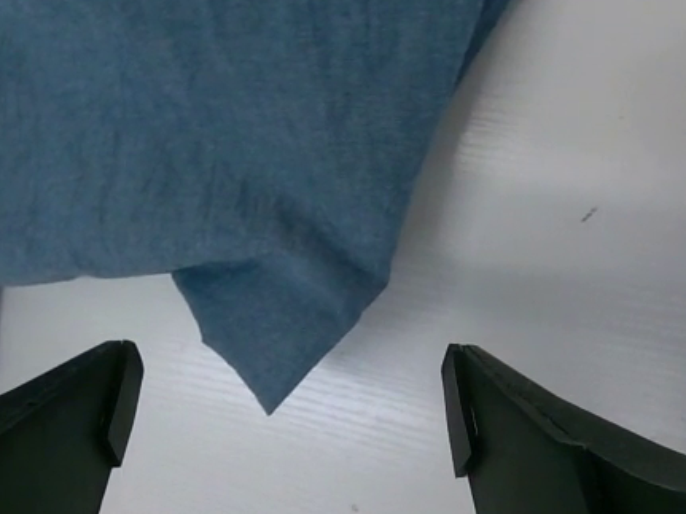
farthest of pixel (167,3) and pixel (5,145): Pixel (5,145)
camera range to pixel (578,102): 219 millimetres
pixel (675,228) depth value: 218 millimetres
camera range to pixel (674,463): 80 millimetres
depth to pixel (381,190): 209 millimetres
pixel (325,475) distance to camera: 279 millimetres
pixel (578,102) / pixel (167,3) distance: 142 millimetres
